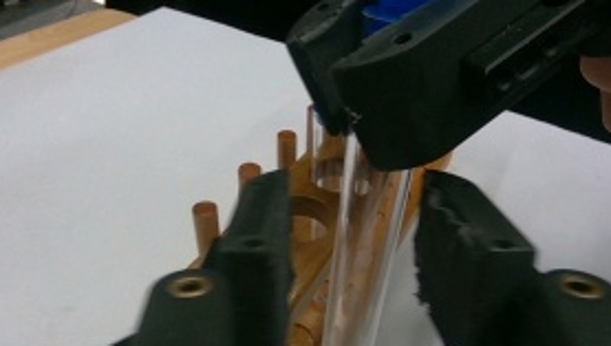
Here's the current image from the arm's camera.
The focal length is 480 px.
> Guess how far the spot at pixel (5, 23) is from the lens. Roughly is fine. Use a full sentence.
The camera is separated from the spot at pixel (5, 23) by 198 cm.
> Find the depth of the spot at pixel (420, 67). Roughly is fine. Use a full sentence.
The z-distance from the camera to the spot at pixel (420, 67) is 8 cm.
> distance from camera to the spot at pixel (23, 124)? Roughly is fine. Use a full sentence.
The spot at pixel (23, 124) lies at roughly 35 cm from the camera.
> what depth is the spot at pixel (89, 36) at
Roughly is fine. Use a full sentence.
From the lens, the spot at pixel (89, 36) is about 52 cm away.
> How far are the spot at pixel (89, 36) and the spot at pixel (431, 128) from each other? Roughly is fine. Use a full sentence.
As the crow flies, the spot at pixel (89, 36) to the spot at pixel (431, 128) is 52 cm.
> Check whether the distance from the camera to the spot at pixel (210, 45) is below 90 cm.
yes
